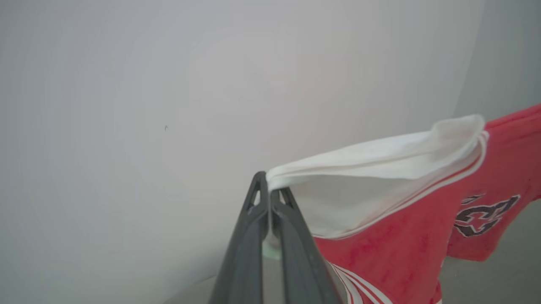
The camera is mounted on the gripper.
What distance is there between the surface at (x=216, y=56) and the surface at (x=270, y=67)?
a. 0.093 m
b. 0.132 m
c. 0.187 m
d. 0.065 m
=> a. 0.093 m
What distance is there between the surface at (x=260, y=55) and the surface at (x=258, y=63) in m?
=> 0.013 m
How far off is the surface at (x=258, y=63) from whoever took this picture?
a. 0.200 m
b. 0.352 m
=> b. 0.352 m
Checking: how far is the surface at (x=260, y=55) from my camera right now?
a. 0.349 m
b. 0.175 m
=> a. 0.349 m
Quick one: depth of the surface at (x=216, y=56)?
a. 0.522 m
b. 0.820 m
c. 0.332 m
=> c. 0.332 m
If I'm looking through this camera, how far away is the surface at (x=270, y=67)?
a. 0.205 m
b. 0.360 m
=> b. 0.360 m
